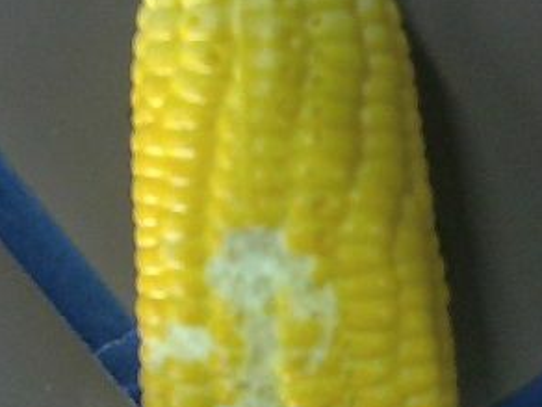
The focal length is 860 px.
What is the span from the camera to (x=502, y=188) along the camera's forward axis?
15.8 cm

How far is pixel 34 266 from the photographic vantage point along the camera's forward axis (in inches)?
6.20

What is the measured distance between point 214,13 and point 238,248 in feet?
0.10

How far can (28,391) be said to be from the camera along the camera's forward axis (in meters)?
0.16

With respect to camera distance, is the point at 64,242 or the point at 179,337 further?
the point at 64,242

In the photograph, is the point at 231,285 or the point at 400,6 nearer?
the point at 231,285

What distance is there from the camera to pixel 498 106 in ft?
0.51

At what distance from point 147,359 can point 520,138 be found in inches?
3.10

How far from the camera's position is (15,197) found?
0.509 ft

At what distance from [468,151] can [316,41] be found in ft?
0.17

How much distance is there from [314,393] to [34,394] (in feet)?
0.23

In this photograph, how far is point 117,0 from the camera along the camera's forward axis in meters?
0.15

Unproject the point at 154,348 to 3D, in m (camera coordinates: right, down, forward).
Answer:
(-0.017, 0.021, 0.124)

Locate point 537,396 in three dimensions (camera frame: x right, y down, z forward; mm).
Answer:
(51, 37, 166)

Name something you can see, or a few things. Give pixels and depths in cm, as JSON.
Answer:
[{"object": "corn", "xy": [294, 307], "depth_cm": 11.5}]

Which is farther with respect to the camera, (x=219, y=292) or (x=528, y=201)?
(x=528, y=201)

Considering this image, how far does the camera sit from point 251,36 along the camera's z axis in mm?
115

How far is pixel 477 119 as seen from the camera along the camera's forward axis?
15.6 cm
